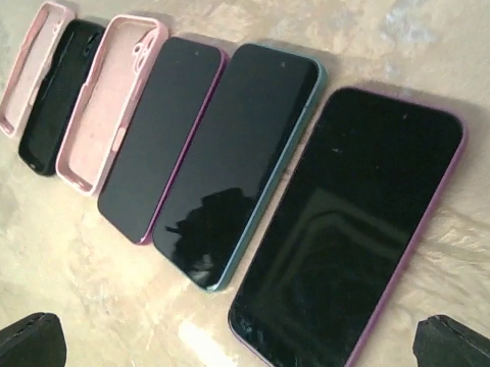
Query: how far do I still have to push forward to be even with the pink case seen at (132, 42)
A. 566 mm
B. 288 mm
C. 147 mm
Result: B.
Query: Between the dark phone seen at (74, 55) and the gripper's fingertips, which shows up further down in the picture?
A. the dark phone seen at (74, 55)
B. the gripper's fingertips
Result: B.
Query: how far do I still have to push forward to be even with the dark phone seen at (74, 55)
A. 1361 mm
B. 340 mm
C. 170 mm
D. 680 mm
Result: B.
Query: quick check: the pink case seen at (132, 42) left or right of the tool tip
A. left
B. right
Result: A.
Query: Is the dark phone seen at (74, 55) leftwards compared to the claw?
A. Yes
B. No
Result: A.
